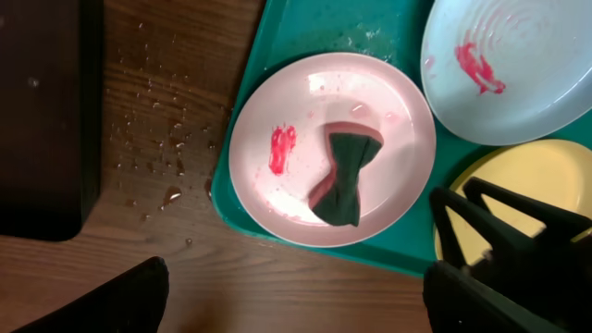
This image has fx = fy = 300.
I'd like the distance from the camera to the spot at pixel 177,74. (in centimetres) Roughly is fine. 25cm
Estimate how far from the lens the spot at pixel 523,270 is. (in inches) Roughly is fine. 7in
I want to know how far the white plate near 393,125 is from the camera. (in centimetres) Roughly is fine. 28cm
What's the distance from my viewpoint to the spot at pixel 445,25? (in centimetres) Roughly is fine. 24cm
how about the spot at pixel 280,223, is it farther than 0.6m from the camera No
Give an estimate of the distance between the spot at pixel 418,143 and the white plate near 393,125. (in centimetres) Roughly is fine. 3cm
